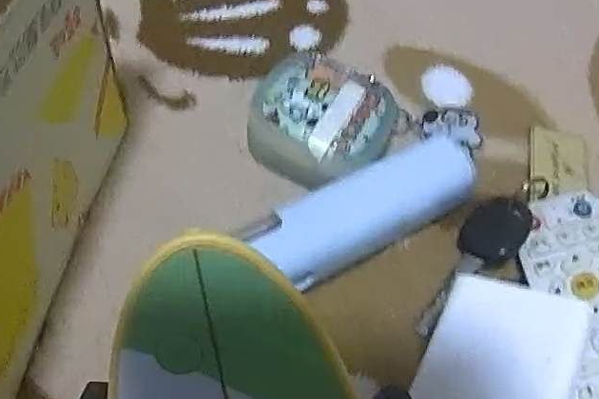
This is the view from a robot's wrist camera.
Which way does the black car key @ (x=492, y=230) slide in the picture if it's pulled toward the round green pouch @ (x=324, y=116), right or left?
Left.

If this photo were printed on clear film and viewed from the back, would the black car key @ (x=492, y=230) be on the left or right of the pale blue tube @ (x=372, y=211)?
Left.

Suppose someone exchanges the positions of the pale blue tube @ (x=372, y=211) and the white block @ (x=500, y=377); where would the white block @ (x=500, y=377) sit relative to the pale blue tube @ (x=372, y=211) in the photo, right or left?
Left.

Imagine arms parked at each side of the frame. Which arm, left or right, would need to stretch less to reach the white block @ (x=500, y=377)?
Right.

